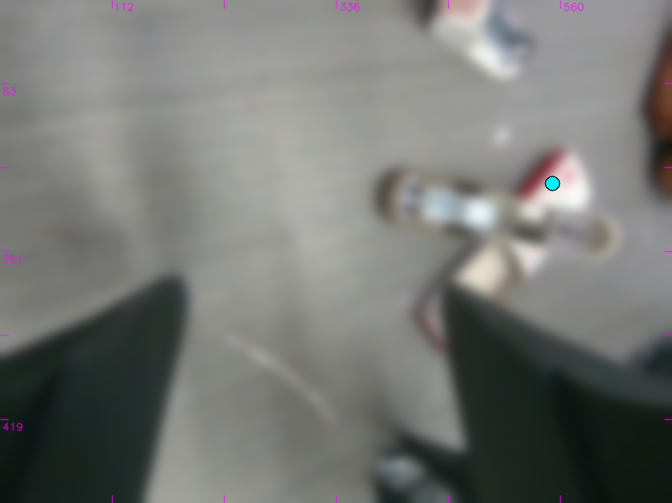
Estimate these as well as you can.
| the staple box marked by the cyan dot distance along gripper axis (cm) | 12.8 |
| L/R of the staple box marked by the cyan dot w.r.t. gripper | right |
